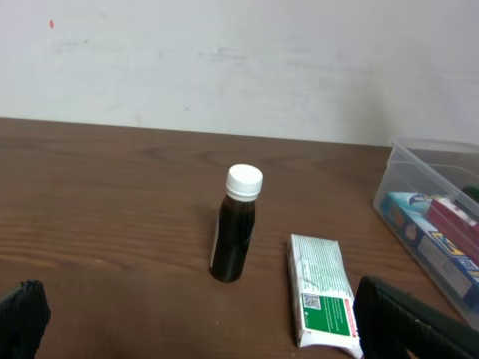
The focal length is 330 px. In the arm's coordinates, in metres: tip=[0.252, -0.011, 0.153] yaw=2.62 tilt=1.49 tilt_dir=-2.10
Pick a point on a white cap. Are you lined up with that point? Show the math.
White cap: pixel (245, 174)
Going straight down, the gripper lands: below the picture
Error right in the picture: about 0.050 m
Error up in the picture: about 0.173 m
Picture right, in the arm's axes = (cos(yaw), sin(yaw)) = (cos(2.62), sin(2.62)) = (-0.867, 0.498)
Picture up, in the arm's axes = (-sin(yaw), cos(yaw)) = (-0.498, -0.867)
Move = error right * picture right + error up * picture up = 0.050 * (-0.867, 0.498) + 0.173 * (-0.498, -0.867) = (-0.130, -0.125) m
Target = tip + move = (0.252, -0.011) + (-0.130, -0.125) = (0.122, -0.136) m
Length of the move = sqrt((-0.130)^2 + (-0.125)^2) = 0.180 m
Lined up (within 0.02 m)? 0.180 >= 0.02, so no
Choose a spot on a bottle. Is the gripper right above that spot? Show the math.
Bottle: pixel (236, 217)
Going straight down, the gripper lands: below the picture
Error right in the picture: about 0.047 m
Error up in the picture: about 0.161 m
Picture right, in the arm's axes = (cos(yaw), sin(yaw)) = (cos(2.62), sin(2.62)) = (-0.867, 0.498)
Picture up, in the arm's axes = (-sin(yaw), cos(yaw)) = (-0.498, -0.867)
Move = error right * picture right + error up * picture up = 0.047 * (-0.867, 0.498) + 0.161 * (-0.498, -0.867) = (-0.121, -0.116) m
Target = tip + move = (0.252, -0.011) + (-0.121, -0.116) = (0.131, -0.127) m
Length of the move = sqrt((-0.121)^2 + (-0.116)^2) = 0.168 m
Lined up (within 0.02 m)? 0.168 >= 0.02, so no
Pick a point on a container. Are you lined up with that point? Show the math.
Container: pixel (405, 200)
Going straight down, the gripper lands: below the picture
Error right in the picture: about 0.264 m
Error up in the picture: about 0.252 m
Picture right, in the arm's axes = (cos(yaw), sin(yaw)) = (cos(2.62), sin(2.62)) = (-0.867, 0.498)
Picture up, in the arm's axes = (-sin(yaw), cos(yaw)) = (-0.498, -0.867)
Move = error right * picture right + error up * picture up = 0.264 * (-0.867, 0.498) + 0.252 * (-0.498, -0.867) = (-0.354, -0.087) m
Target = tip + move = (0.252, -0.011) + (-0.354, -0.087) = (-0.102, -0.098) m
Length of the move = sqrt((-0.354)^2 + (-0.087)^2) = 0.365 m
Lined up (within 0.02 m)? 0.365 >= 0.02, so no
